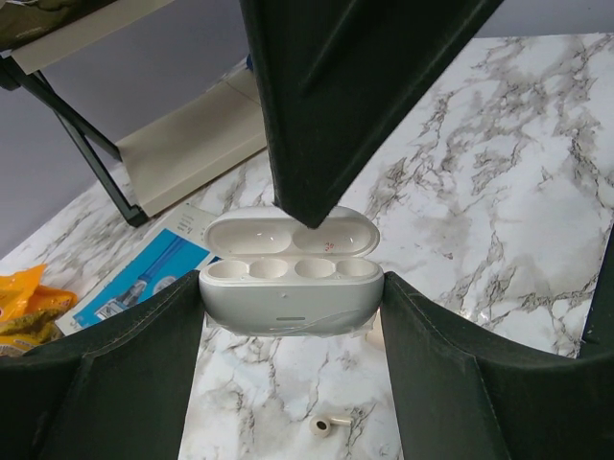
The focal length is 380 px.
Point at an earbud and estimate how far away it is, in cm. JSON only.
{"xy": [320, 424], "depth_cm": 26.3}
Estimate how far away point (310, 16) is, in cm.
8.3
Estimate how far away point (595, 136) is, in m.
0.377
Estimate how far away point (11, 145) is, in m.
0.561
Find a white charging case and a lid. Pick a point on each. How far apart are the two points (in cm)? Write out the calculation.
White charging case: pixel (289, 278), depth ≈ 12.9 cm
Lid: pixel (252, 232), depth ≈ 14.1 cm
Offset in the image plane ≈ 2.1 cm
Depth offset = 14.1 - 12.9 = 1.2 cm
Total distance = √(offset in the image plane² + depth offset²) = √(2.1² + 1.2²) = 2.4 cm
